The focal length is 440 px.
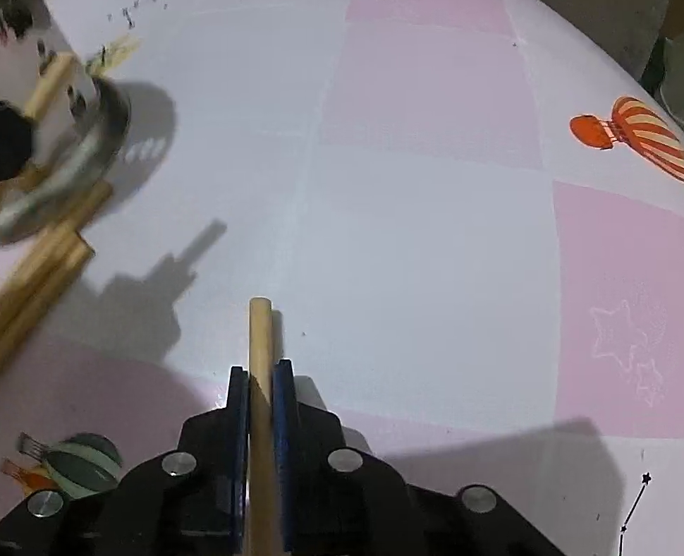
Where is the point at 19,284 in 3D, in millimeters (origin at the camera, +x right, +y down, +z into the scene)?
(-131, 3, 142)

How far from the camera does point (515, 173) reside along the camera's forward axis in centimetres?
16.5

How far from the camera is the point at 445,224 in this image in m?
0.156

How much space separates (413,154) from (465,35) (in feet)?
0.323

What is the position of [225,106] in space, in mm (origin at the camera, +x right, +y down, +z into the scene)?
(-53, -81, 188)

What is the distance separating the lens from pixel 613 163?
0.166 metres

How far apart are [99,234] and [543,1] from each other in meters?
0.359

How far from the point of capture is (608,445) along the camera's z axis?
119mm

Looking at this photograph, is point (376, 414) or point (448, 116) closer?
point (376, 414)

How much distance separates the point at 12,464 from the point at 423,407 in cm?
15.1

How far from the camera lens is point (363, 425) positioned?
0.127 meters

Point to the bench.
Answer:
(438, 202)

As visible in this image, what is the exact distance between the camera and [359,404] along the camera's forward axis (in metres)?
0.130

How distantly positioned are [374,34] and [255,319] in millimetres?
169

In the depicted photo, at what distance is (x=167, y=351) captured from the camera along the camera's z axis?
13.8cm

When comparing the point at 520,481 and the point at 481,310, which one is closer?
the point at 520,481

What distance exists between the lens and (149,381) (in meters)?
0.134

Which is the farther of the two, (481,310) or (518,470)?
(481,310)
